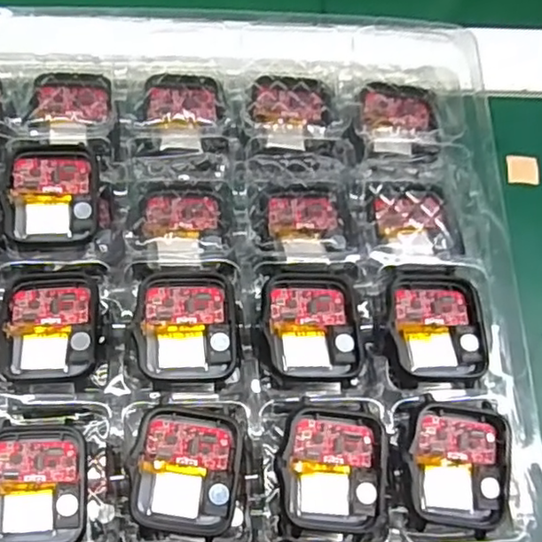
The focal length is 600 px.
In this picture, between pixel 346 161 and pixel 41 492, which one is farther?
pixel 346 161

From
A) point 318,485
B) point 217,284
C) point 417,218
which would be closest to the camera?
point 318,485

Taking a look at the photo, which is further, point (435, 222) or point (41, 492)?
point (435, 222)

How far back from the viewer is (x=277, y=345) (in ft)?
0.756

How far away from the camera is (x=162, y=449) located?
201mm

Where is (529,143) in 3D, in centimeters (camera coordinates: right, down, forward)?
(12.6, -6.0, 34.5)

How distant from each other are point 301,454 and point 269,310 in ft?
0.187

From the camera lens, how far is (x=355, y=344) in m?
0.236

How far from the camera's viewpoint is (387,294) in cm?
24.9

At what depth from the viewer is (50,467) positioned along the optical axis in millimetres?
193

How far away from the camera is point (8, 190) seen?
9.19 inches

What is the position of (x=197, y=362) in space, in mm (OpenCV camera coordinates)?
(-28, 35, 223)

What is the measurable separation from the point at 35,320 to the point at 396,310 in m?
0.141

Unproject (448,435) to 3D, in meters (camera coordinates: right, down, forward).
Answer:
(0.063, 0.062, 0.225)

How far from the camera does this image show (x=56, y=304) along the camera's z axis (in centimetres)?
22.0

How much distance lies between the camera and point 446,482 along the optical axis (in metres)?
0.222

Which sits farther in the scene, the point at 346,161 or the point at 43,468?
the point at 346,161

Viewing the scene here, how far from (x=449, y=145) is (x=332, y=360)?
0.373 ft

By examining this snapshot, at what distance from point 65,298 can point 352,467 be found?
12.5 centimetres

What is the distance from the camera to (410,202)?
27.2cm

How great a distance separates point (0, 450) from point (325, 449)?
0.383 feet

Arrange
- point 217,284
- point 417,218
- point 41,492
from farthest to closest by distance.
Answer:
point 417,218
point 217,284
point 41,492
